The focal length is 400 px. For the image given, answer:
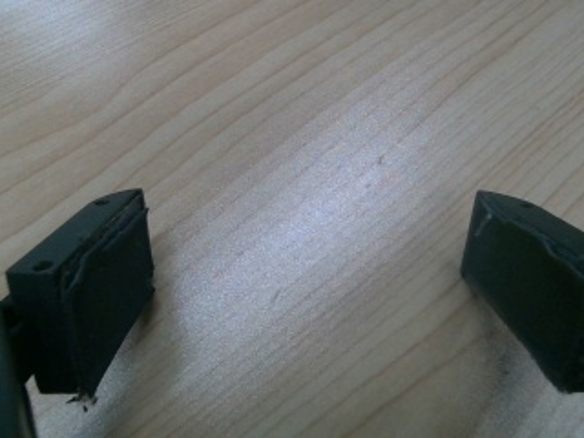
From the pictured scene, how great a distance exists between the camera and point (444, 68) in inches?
5.29

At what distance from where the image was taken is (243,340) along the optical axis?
95mm

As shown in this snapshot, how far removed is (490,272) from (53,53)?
0.146m

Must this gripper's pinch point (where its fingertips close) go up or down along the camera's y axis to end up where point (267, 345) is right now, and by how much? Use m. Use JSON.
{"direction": "down", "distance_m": 0.028}

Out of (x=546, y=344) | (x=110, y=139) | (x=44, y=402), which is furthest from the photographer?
(x=110, y=139)

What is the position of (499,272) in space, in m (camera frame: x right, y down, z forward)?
(0.039, 0.010, 0.076)

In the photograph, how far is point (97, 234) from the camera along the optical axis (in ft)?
0.231

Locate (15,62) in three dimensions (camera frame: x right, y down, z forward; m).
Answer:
(-0.092, -0.052, 0.128)

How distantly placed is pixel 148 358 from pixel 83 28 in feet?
0.379

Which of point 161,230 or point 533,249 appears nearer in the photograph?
point 533,249

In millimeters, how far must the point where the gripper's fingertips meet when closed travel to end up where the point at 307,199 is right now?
8

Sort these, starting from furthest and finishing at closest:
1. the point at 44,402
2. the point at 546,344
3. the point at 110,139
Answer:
1. the point at 110,139
2. the point at 44,402
3. the point at 546,344

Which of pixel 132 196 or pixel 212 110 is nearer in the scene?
pixel 132 196

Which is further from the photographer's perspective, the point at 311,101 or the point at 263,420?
the point at 311,101

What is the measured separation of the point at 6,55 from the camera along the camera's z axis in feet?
0.425

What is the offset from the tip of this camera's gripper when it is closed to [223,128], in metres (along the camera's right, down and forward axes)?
(-0.028, -0.030, 0.009)

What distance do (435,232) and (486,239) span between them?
30 millimetres

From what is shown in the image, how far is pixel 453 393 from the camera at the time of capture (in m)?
0.092

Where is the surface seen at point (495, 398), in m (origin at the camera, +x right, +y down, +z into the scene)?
(0.047, 0.042, 0.092)

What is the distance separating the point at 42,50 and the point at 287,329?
0.404 feet

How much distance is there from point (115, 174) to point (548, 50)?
15.0 cm

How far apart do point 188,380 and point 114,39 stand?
11.5 centimetres

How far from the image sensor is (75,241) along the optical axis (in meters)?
0.066

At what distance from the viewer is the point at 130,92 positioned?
0.125 meters

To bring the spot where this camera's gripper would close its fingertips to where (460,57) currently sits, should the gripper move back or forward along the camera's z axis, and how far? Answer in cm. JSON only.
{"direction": "forward", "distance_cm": 2.5}

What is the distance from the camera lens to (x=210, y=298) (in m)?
0.099

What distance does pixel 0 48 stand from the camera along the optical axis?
0.429 ft
